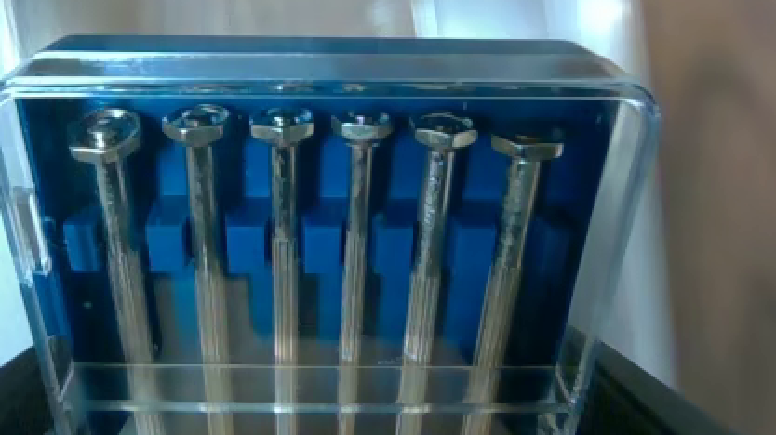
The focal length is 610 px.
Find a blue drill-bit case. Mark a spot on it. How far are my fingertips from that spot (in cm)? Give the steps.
Where the fingertips would meet: pixel (305, 373), depth ≈ 9.5 cm
Blue drill-bit case: pixel (529, 86), depth ≈ 6.3 cm
Forward = object depth - fingertip depth = 6.3 - 9.5 = -3.2 cm
Right of the fingertips ≈ 2.3 cm
Down from the fingertips ≈ -4.2 cm
Straight-line distance = sqrt(forward^2 + right^2 + down^2) = sqrt((-3.2)^2 + 2.3^2 + (-4.2)^2) = 5.8 cm
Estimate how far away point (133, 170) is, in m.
0.069
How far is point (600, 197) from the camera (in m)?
0.068
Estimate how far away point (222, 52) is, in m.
0.071
